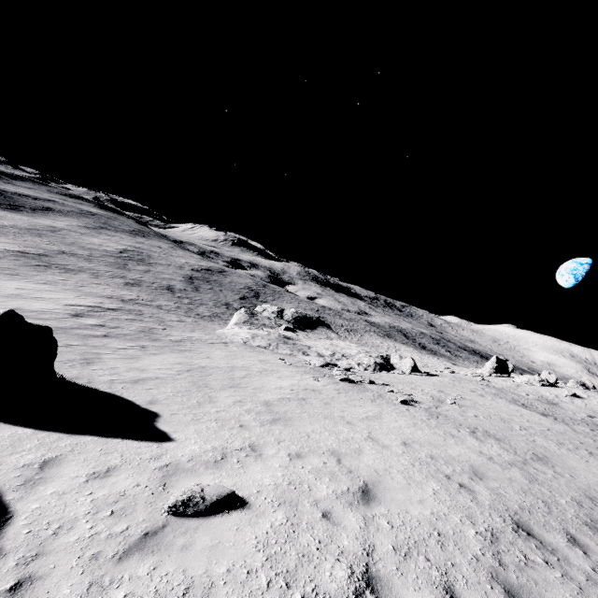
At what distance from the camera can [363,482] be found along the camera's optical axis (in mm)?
6688

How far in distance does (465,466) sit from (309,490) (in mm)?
5322

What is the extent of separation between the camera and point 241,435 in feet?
27.0

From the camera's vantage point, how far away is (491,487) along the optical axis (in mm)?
7547

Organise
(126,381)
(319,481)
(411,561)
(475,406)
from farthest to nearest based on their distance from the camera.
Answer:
(475,406), (126,381), (319,481), (411,561)

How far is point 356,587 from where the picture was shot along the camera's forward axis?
3.94 m

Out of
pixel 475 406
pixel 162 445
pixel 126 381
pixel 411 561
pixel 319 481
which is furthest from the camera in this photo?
pixel 475 406

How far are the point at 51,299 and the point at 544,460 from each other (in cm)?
3683

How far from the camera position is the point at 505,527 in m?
5.93

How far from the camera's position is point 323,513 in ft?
17.6

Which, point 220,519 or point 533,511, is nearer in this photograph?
point 220,519

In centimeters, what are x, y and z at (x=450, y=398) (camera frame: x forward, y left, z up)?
(1908, -969, -635)

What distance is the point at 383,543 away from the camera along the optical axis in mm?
4809

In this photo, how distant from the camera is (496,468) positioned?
8.90m

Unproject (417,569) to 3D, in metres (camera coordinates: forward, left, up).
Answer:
(4.42, -1.75, -4.00)

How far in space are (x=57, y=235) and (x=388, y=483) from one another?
304 ft

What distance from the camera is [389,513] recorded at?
5.66m

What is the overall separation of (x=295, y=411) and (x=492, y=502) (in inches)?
251

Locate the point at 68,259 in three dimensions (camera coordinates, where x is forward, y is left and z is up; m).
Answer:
(56.06, 43.19, 7.45)

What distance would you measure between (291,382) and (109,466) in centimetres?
1120

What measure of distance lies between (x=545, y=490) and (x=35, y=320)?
2605 cm

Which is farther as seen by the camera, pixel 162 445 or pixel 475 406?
pixel 475 406
